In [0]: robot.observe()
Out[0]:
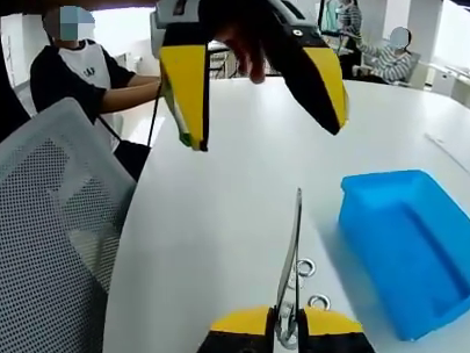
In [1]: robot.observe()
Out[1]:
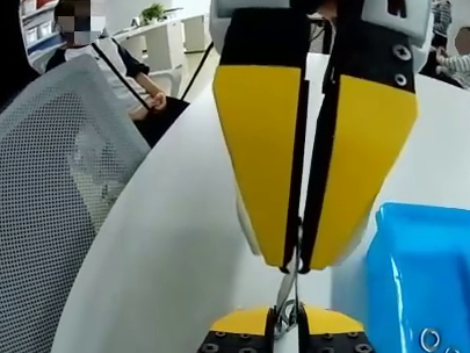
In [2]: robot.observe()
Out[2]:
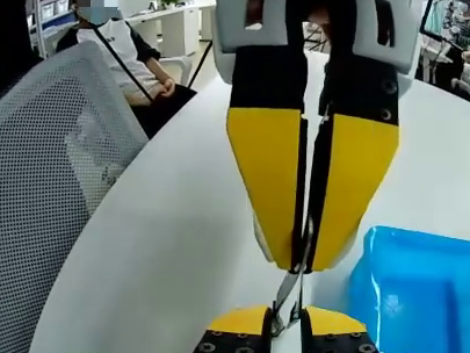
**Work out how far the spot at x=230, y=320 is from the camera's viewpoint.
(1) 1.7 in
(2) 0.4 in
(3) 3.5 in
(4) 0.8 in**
(3) 3.5 in

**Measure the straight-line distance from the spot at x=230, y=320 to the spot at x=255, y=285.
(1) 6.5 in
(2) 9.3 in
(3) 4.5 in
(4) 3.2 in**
(4) 3.2 in

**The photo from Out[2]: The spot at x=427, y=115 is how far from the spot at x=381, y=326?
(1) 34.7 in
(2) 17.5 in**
(2) 17.5 in

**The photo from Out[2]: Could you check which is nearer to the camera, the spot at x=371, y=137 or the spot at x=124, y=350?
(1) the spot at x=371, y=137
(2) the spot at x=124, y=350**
(1) the spot at x=371, y=137

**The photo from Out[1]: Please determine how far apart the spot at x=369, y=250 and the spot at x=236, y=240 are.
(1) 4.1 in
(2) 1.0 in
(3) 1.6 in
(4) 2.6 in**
(1) 4.1 in

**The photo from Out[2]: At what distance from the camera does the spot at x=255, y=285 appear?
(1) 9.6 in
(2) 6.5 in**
(2) 6.5 in

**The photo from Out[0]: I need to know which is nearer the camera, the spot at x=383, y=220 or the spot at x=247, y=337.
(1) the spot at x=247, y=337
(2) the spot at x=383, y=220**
(1) the spot at x=247, y=337

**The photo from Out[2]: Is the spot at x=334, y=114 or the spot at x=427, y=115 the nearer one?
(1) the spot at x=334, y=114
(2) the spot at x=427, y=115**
(1) the spot at x=334, y=114

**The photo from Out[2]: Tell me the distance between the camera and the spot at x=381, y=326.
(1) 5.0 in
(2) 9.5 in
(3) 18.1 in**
(1) 5.0 in

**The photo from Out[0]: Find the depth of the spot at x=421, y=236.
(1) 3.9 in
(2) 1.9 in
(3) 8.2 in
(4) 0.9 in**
(3) 8.2 in

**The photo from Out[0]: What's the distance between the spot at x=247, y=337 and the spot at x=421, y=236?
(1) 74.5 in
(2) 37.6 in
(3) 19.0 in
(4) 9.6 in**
(4) 9.6 in

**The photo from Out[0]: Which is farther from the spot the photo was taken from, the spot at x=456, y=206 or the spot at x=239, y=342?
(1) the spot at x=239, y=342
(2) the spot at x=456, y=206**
(2) the spot at x=456, y=206

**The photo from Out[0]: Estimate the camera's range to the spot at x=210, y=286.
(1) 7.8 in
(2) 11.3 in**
(1) 7.8 in

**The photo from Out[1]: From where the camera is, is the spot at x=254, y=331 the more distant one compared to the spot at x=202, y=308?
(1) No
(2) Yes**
(1) No

